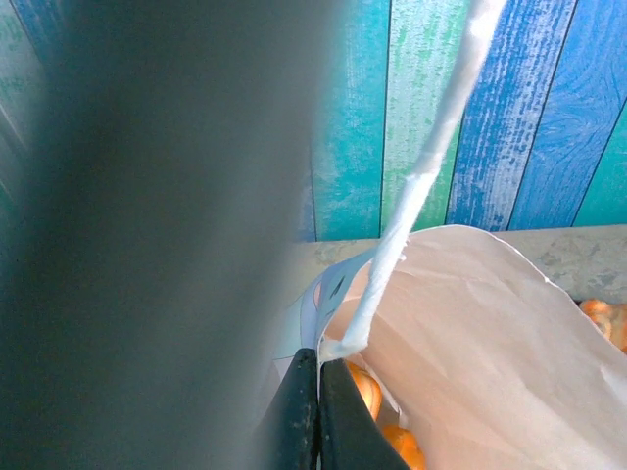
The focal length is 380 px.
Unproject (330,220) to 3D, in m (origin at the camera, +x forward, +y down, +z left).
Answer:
(0.557, -0.021, -0.022)

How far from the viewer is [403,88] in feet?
1.447

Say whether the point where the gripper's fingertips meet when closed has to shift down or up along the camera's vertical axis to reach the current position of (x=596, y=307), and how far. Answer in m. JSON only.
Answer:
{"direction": "down", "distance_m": 0.040}

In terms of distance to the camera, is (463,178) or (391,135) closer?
(391,135)

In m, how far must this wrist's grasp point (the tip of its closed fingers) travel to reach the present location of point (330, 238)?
0.481

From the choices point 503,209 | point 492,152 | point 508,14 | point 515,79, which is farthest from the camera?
point 503,209

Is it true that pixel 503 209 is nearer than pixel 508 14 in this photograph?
No

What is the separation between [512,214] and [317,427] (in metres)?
0.563

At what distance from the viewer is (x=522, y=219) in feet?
1.824

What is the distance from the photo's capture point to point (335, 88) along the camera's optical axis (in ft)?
1.444

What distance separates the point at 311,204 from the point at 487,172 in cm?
24.1

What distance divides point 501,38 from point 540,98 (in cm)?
9.2

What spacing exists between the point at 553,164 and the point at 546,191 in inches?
1.66

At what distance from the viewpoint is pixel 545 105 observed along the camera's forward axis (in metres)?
0.453

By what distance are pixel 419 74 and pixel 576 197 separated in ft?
0.976

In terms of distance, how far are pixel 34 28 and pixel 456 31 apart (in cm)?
44.5

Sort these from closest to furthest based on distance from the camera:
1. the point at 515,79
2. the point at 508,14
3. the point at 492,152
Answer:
the point at 508,14 < the point at 515,79 < the point at 492,152

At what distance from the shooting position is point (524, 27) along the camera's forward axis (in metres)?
0.402

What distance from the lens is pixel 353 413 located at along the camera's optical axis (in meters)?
0.063

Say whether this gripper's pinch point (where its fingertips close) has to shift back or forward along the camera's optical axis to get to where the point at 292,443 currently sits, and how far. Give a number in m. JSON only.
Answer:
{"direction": "back", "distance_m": 0.040}

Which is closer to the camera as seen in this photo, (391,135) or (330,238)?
(391,135)

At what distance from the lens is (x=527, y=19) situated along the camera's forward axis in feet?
1.300

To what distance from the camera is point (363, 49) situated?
0.414 meters

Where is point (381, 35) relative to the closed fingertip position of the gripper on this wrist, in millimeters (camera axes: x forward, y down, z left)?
(311, -247, -70)

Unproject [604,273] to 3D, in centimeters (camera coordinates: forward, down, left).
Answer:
(47.4, 4.8, -36.3)

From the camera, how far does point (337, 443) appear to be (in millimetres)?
55

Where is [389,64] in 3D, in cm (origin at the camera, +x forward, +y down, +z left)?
(42.4, -19.1, -8.3)
